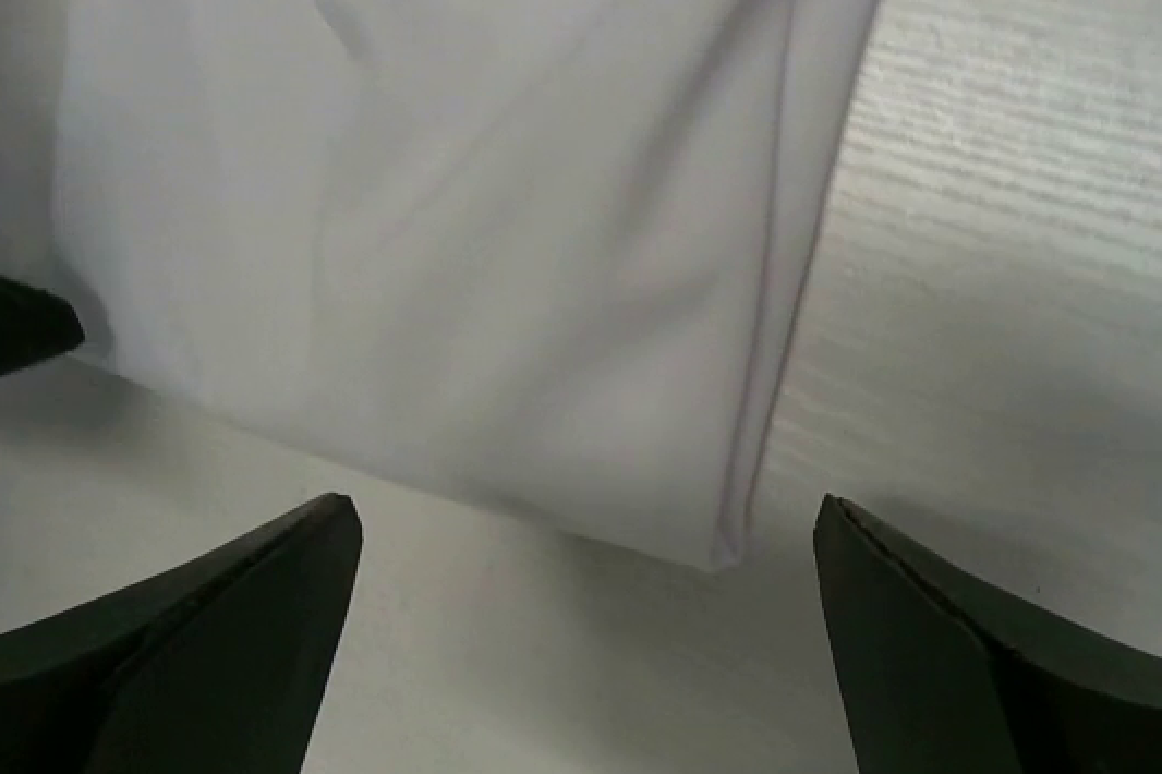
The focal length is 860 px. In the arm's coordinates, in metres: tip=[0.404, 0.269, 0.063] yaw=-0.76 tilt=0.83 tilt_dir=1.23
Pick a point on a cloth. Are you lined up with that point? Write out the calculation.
Cloth: pixel (439, 186)
Where the gripper would land if lowered vertically: (677, 471)
Offset right in the image: about -0.061 m
Offset up in the image: about 0.064 m
Image right, in the arm's axes = (cos(yaw), sin(yaw)) = (cos(-0.76), sin(-0.76)) = (0.725, -0.689)
Image up, in the arm's axes = (-sin(yaw), cos(yaw)) = (0.689, 0.725)
Move = offset right * image right + offset up * image up = -0.061 * (0.725, -0.689) + 0.064 * (0.689, 0.725) = (0.000, 0.088) m
Target = tip + move = (0.404, 0.269) + (0.000, 0.088) = (0.404, 0.357) m
Distance to move = sqrt(0.000^2 + 0.088^2) = 0.088 m
Lined up (within 0.02 m)? 0.088 >= 0.02, so no
